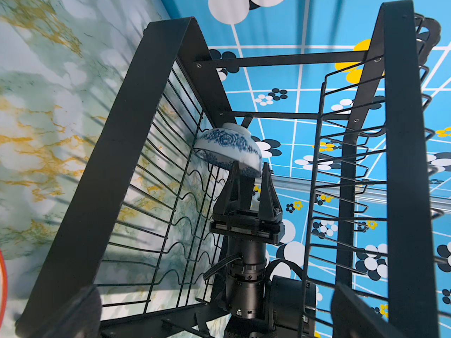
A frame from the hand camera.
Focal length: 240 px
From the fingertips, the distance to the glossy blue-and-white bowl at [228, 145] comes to 263 millimetres.
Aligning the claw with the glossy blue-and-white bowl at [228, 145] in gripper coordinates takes 25 millimetres right and 46 millimetres down.
